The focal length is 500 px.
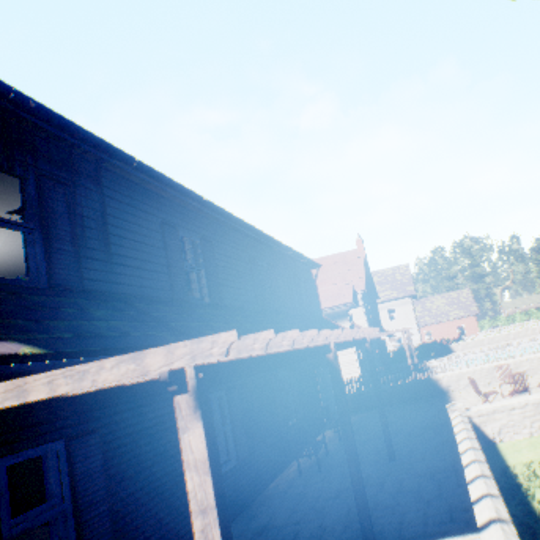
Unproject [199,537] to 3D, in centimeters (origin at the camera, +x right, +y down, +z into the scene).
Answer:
(-39, 162, 321)

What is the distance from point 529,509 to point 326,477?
5.48 metres

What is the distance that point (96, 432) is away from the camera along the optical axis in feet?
24.3

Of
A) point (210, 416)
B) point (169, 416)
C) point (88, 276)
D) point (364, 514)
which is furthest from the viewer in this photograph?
point (169, 416)

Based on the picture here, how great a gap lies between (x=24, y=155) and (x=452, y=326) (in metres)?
74.1

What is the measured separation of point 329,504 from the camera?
9.90 m

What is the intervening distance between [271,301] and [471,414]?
7359mm

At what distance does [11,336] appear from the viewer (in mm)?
5108

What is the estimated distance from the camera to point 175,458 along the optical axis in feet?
29.9

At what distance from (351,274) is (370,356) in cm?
3082

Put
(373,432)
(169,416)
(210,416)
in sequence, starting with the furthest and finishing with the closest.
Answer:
(373,432)
(169,416)
(210,416)

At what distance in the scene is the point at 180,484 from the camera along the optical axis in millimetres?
9073

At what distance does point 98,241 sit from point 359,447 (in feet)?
31.8

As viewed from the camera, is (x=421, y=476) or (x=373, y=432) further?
(x=373, y=432)

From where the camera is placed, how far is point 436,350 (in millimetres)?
47357

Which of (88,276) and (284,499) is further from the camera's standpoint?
(284,499)

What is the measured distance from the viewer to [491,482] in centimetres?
629

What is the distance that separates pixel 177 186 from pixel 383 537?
746 centimetres

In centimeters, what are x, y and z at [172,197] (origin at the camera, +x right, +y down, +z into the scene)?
(-194, -154, 1122)

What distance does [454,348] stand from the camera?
46.9m

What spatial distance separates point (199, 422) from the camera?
3290 mm

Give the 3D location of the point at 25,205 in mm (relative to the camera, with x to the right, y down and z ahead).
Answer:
(-3156, -872, 7453)

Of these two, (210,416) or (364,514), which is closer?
(210,416)
